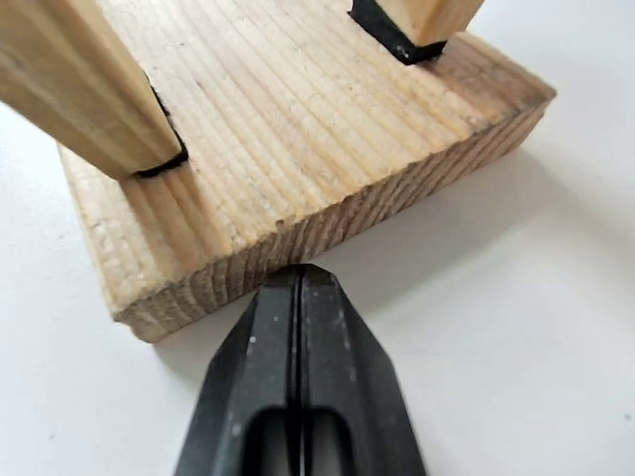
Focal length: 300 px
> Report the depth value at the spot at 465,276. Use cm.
10.1 cm
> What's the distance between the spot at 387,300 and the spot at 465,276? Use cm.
2.9 cm
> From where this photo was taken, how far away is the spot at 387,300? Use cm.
9.6 cm
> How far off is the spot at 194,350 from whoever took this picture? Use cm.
9.0 cm
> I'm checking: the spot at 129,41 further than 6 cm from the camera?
Yes
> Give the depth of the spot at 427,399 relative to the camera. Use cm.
8.6 cm
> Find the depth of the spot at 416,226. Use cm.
10.8 cm
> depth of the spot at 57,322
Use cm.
9.3 cm
